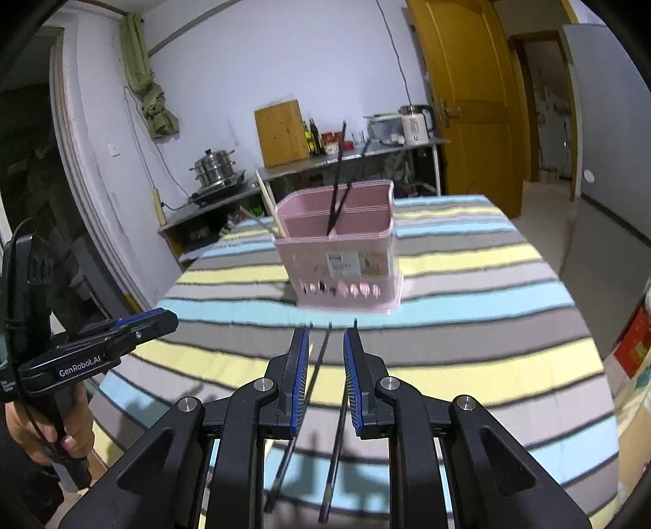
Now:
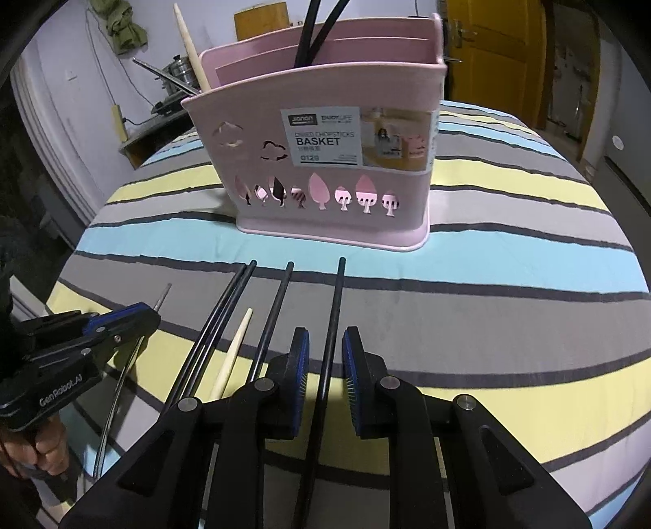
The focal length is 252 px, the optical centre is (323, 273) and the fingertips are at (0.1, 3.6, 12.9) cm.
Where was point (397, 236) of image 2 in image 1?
[382, 306]
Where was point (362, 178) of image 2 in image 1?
[361, 281]
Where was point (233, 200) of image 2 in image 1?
[296, 292]
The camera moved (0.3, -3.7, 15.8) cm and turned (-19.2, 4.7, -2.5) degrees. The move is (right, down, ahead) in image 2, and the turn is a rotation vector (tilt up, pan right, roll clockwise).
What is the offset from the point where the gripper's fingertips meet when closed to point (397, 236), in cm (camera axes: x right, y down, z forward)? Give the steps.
Match in image 1: (382, 306)
Lens distortion: small
Without the rotation = (382, 306) rotated by (19.2, -4.7, 2.5) degrees = (361, 223)
Disparity in x = 361 − 397 = -36 px
Pixels from centre = 361 − 323 = 38 px
Depth = (focal length × move right − pixels from centre × move ahead) / disparity = (252 × 0.3 − 38 × 15.8) / (-36) = (75.6 − 600.4) / (-36) = -524.8 / (-36) = 14.6 cm
Right of the camera ≈ 4.5 cm
Down from the camera ≈ -2.2 cm
Offset = (right, down, depth) − fingertips = (4.5, -2.2, 14.6) − (0.1, 3.6, 12.9) = (4.4, -5.8, 1.7) cm
Is that point where the fingertips would close? no
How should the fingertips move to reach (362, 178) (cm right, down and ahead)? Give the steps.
Match in image 1: (361, 281)
Lens distortion: too large to triangulate
Depth ≈ 12.3 cm
Right of the camera ≈ 2.0 cm
Down from the camera ≈ -5.0 cm
Offset = (right, down, depth) − fingertips = (2.0, -5.0, 12.3) − (0.1, 3.6, 12.9) = (1.9, -8.6, -0.6) cm
Is that point where the fingertips would close? no
